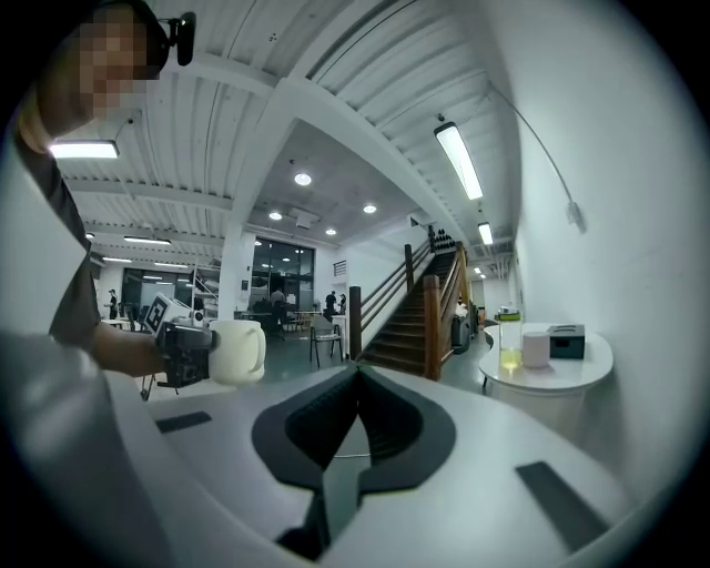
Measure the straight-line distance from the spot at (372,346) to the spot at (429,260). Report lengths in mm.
approx 3970 mm
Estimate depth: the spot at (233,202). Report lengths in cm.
Roughly 208 cm.
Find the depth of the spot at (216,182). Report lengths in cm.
Maybe 178 cm.
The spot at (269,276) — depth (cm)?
Close to 649 cm.
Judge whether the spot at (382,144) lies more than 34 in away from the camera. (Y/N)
Y.
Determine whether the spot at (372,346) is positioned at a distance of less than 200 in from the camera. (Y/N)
Y.
